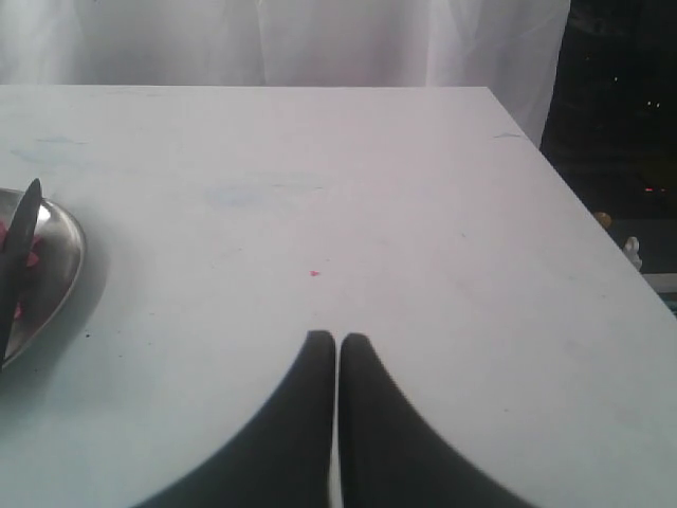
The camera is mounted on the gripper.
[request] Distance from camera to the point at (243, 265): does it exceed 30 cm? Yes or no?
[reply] yes
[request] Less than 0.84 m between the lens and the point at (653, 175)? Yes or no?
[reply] no
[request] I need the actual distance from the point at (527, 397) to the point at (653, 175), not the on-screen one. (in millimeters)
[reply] Estimated: 1999 mm.
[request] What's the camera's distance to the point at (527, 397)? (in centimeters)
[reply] I'd say 31.2 cm.
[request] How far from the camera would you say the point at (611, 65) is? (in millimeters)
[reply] It's about 2068 mm away.
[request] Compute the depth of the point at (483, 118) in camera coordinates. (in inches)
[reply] Around 24.9 in.
